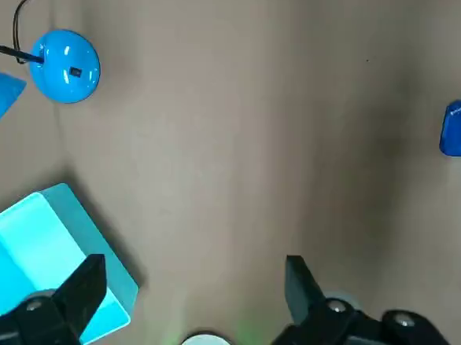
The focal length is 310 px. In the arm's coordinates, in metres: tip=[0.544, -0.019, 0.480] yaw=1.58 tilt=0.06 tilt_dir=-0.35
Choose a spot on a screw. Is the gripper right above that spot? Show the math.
Screw: at (402, 317)
Going straight down, the gripper lands at: (218, 142)
Error right in the picture ≈ 0.066 m
Error up in the picture ≈ 0.015 m, after correcting for the viewing angle (in raw pixels, the point is below the landing spot)
Picture right, in the arm's axes = (cos(yaw), sin(yaw)) = (cos(1.58), sin(1.58)) = (-0.009, 1.000)
Picture up, in the arm's axes = (-sin(yaw), cos(yaw)) = (-1.000, -0.009)
Move = error right × picture right + error up × picture up = 0.066 × (-0.009, 1.000) + 0.015 × (-1.000, -0.009) = (-0.016, 0.066) m
Goal = tip + move = (0.544, -0.019) + (-0.016, 0.066) = (0.528, 0.047) m
Distance to move = √((-0.016)² + 0.066²) = 0.068 m
Lined up (within 0.02 m)? 0.068 ≥ 0.02, so no
